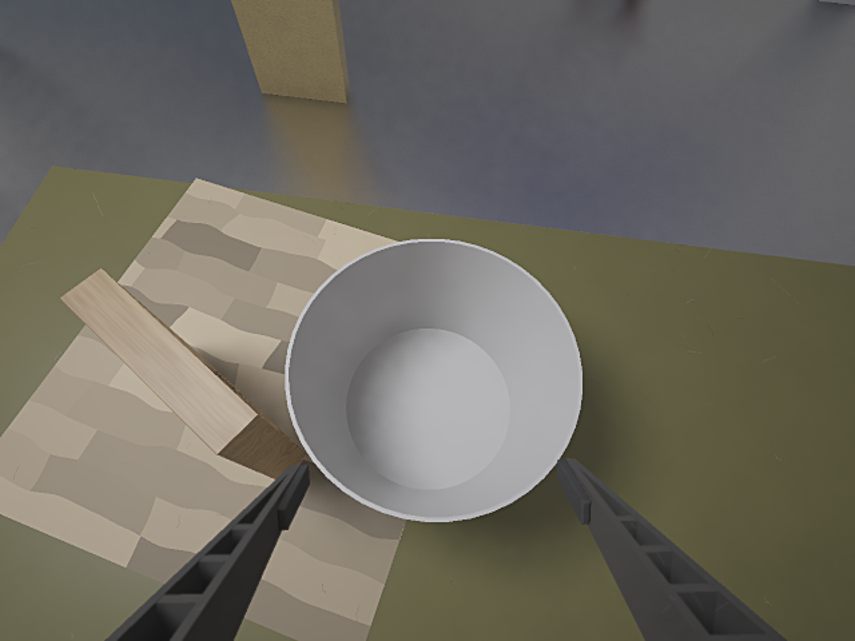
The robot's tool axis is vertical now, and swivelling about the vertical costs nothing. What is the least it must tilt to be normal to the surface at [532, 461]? 78 degrees
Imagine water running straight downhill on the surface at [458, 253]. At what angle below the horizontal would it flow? 80 degrees
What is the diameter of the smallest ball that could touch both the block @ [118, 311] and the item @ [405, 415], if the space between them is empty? 1 centimeter
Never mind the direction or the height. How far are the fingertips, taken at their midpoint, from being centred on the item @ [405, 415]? 8 centimeters
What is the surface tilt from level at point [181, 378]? 0 degrees
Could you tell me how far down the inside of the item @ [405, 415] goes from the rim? 9 centimeters
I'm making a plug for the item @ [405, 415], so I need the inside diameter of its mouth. 17 centimeters
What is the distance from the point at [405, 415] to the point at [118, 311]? 20 centimeters
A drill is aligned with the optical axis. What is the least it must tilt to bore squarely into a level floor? 25 degrees
